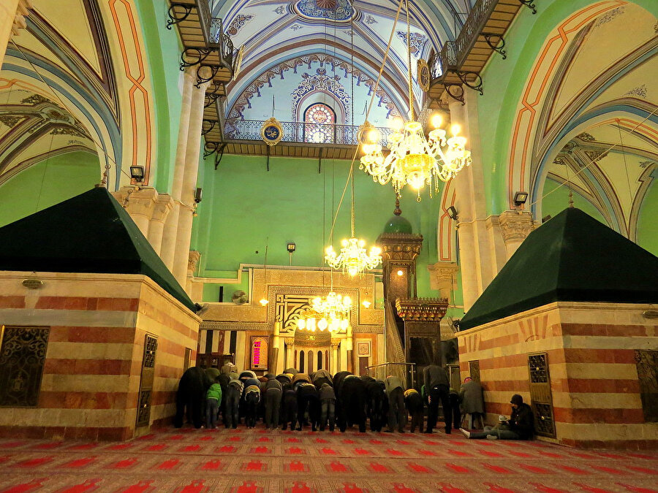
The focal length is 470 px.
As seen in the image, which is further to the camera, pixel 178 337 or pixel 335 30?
pixel 335 30

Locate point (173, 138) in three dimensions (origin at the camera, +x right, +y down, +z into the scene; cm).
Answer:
(-294, -205, 900)

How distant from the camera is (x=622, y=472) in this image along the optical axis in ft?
10.5

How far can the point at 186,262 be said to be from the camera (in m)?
9.49

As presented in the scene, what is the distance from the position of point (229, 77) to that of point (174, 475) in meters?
9.42

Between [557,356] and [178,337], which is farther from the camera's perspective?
[178,337]

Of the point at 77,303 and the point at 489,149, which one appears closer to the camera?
the point at 77,303

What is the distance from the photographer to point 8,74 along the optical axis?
9391 mm

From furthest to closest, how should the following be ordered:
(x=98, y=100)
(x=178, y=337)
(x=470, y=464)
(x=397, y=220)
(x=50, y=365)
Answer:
(x=397, y=220) → (x=98, y=100) → (x=178, y=337) → (x=50, y=365) → (x=470, y=464)

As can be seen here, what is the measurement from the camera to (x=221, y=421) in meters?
7.04

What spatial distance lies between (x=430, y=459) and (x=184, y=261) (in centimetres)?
696

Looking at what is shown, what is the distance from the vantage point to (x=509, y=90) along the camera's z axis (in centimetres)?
928

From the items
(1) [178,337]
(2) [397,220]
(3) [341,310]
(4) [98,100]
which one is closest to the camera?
(1) [178,337]

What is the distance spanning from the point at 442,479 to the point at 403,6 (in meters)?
12.0

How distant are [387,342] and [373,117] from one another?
24.0ft

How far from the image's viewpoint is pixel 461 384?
6.52 m

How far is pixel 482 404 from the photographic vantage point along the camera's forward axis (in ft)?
19.9

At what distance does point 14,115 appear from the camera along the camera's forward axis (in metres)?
11.7

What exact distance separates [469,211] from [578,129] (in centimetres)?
338

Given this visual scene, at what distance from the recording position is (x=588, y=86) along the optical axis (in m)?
9.46

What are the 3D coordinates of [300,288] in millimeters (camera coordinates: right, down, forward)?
(-827, 1214, 13594)

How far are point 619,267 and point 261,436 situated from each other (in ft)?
13.7

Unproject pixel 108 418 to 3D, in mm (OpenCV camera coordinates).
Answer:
(-1942, 1514, 4184)
